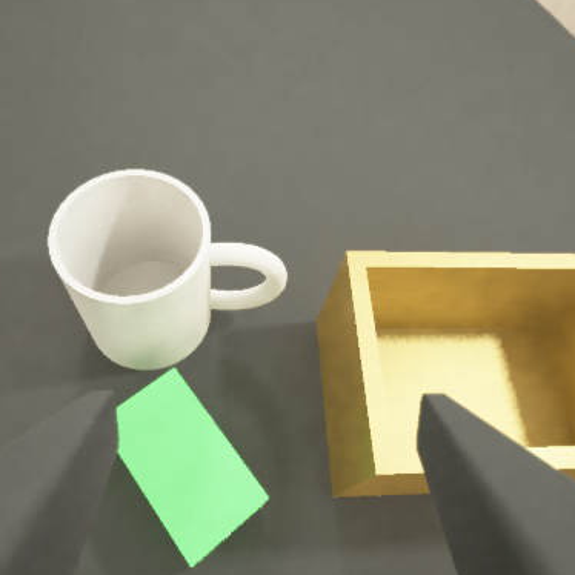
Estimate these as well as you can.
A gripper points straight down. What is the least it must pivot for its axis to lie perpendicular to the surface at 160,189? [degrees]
90
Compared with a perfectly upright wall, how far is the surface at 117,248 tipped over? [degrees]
0
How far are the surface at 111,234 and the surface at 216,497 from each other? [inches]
5.2
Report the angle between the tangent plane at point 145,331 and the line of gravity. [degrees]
0
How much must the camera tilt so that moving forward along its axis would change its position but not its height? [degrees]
63
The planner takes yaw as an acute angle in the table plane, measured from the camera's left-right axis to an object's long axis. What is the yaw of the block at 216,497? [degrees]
50
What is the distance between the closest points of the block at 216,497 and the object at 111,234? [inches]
0.6
